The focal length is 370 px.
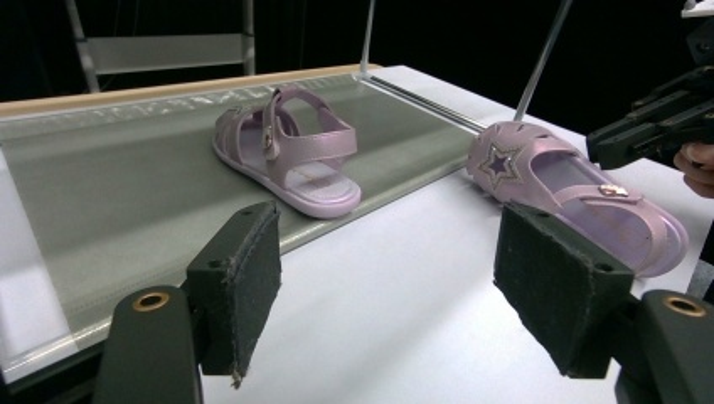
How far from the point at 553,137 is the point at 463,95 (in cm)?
30.1

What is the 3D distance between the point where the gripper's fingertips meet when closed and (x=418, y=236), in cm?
17.3

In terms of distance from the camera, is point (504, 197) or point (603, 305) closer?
point (603, 305)

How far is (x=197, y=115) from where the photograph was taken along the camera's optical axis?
390mm

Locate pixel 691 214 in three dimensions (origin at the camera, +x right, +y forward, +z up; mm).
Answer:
(338, 367, -12)

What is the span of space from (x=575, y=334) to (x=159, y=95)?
473 millimetres

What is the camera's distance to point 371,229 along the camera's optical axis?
11.04 inches

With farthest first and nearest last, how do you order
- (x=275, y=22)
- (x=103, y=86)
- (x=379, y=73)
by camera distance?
(x=275, y=22), (x=103, y=86), (x=379, y=73)

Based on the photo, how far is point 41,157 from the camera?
11.55 inches

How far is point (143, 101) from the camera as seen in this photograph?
1.300 ft

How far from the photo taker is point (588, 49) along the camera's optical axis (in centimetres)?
87.3

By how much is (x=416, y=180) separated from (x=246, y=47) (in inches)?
68.67

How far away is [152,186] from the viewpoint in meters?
0.28

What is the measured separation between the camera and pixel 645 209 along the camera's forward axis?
0.24 meters

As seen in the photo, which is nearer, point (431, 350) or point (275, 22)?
point (431, 350)

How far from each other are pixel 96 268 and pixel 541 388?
0.26 meters

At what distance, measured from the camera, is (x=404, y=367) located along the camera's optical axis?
19.3 centimetres

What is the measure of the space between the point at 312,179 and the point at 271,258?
0.19m

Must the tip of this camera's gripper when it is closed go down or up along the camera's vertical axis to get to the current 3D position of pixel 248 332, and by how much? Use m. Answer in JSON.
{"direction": "down", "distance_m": 0.020}

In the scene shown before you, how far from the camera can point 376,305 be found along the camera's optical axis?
223 millimetres

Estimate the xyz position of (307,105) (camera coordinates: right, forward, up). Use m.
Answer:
(-0.061, 0.451, 0.120)

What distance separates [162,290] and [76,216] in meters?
0.23

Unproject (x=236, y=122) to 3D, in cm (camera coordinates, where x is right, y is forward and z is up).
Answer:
(-10.1, 30.7, 6.8)

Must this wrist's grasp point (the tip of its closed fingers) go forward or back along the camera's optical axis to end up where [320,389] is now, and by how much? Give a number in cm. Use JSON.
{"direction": "forward", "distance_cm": 6.4}

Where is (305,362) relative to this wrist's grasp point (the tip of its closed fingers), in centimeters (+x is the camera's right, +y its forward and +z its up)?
(-3.6, 7.4, -7.5)

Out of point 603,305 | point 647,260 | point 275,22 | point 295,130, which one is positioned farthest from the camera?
point 275,22

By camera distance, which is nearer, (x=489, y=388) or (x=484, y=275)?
(x=489, y=388)
